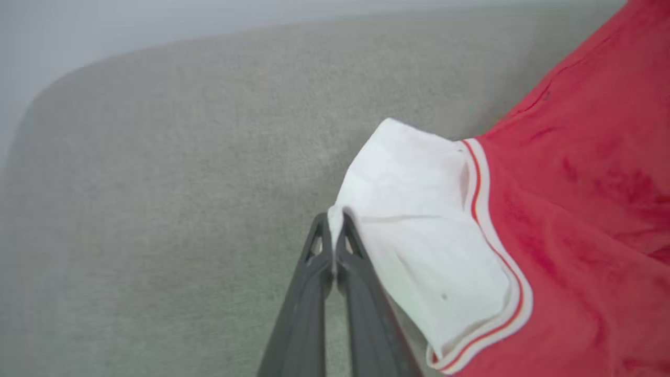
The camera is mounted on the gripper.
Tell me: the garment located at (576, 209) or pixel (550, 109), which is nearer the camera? the garment located at (576, 209)
